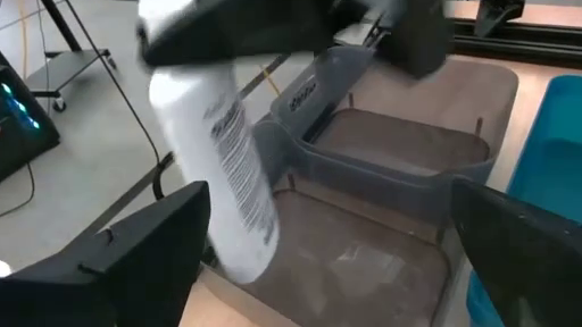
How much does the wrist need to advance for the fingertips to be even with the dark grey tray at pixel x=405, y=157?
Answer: 24.9 centimeters
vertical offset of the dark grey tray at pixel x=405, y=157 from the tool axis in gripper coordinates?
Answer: Down by 10.3 centimeters
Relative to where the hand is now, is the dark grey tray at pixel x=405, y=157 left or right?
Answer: Right
